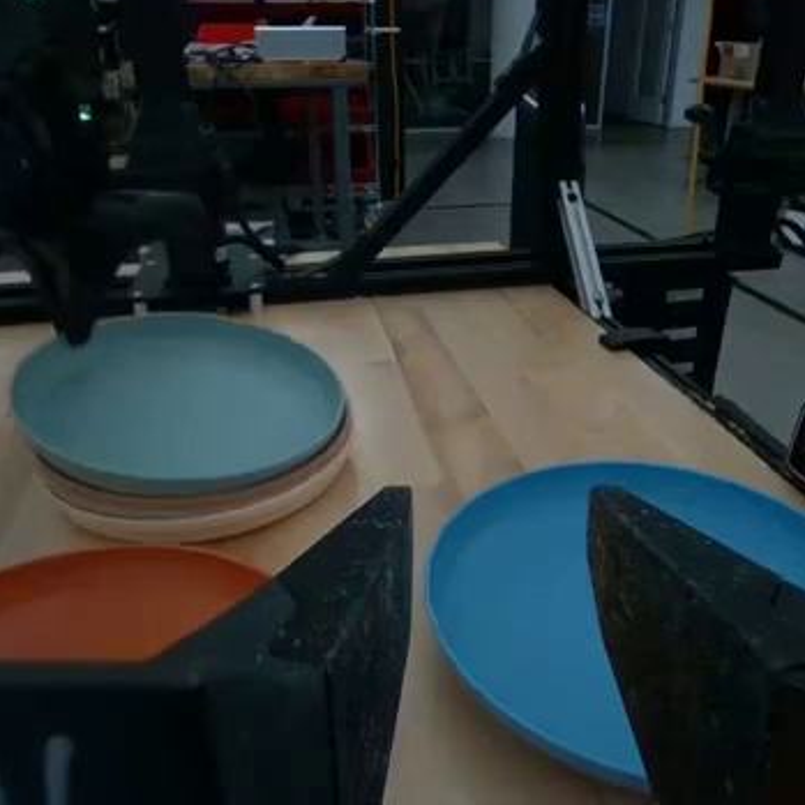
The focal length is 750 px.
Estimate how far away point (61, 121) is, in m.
0.393
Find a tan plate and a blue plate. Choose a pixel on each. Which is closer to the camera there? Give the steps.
Tan plate: at (107, 503), depth ≈ 38.0 cm
Blue plate: at (190, 404), depth ≈ 45.6 cm
Comparison: 38.0 < 45.6
Closer: tan plate
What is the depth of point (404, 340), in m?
0.658
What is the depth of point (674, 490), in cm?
40.1
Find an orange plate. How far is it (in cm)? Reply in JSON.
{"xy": [107, 605], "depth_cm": 33.4}
